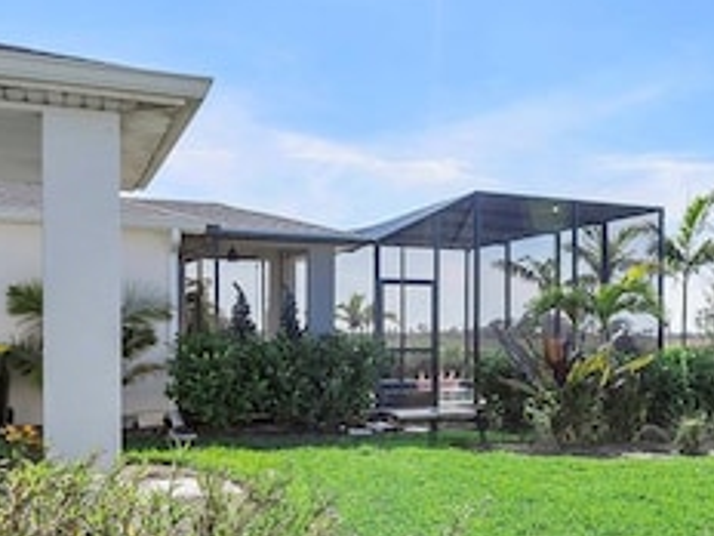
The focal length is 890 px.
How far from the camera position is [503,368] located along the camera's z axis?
13.6m

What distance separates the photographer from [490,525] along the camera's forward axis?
6301mm

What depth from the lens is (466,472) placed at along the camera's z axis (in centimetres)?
865

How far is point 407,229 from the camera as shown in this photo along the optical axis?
1630cm

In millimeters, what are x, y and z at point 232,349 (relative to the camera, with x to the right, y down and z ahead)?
(-1515, 1107, 12324)

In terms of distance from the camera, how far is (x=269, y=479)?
4.50 m

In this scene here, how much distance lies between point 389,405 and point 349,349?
3.69 m

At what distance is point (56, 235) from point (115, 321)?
0.72m

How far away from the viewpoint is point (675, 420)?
12.8 m

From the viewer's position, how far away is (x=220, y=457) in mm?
9478

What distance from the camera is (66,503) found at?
14.2ft

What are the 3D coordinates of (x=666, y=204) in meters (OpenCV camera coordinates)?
(5.42, -1.12, 15.05)

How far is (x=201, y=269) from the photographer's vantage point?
711 inches

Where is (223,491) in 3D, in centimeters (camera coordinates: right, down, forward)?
(-59, 106, 439)
